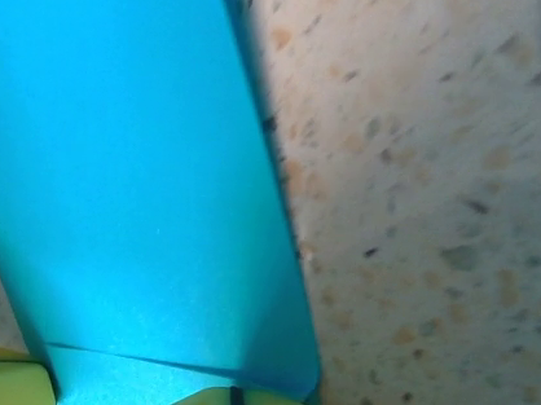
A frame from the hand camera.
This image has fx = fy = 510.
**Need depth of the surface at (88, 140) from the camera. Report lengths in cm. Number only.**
9.9

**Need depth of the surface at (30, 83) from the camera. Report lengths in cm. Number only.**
10.4

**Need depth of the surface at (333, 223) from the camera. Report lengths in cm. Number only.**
7.5

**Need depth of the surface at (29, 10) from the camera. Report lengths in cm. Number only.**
9.8

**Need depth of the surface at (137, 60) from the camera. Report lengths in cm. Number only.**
8.7

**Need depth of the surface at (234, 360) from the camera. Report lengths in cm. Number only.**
9.2

